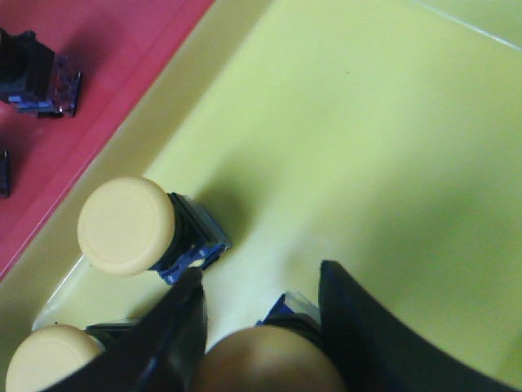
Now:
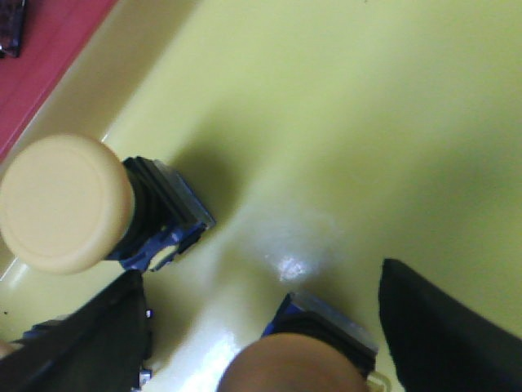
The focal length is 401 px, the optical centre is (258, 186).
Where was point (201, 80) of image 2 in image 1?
[220, 132]
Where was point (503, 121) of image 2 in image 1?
[456, 161]
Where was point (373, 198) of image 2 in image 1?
[357, 223]
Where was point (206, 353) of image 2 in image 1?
hidden
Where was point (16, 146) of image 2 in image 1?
[77, 186]
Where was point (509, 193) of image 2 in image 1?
[463, 217]
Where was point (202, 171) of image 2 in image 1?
[220, 204]
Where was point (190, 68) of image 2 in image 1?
[211, 123]
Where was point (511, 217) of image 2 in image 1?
[466, 236]
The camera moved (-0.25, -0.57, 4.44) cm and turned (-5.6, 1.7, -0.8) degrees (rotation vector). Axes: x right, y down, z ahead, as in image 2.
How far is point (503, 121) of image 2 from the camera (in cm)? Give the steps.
Same point in image 1: (456, 161)
Lens distortion: small
Without the rotation = (456, 161) rotated by (5.6, -1.7, 0.8) degrees = (444, 125)
Shift in x = 444 - 503 = -59 px
Pixels from centre = 444 - 258 = 186 px
Depth = (focal length * move right - pixels from centre * move ahead) / shift = (401 * (-0.25) - 186 * 4.44) / (-59) = (-100.25 - 825.84) / (-59) = -926.09 / (-59) = 15.7 cm
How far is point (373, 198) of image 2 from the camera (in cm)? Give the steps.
Same point in image 1: (357, 223)
Lens distortion: small
Without the rotation = (357, 223) rotated by (5.6, -1.7, 0.8) degrees = (344, 185)
Shift in x = 344 - 373 = -29 px
Pixels from centre = 344 - 258 = 86 px
Depth = (focal length * move right - pixels from centre * move ahead) / shift = (401 * (-0.25) - 86 * 4.44) / (-29) = (-100.25 - 381.84) / (-29) = -482.09 / (-29) = 16.6 cm
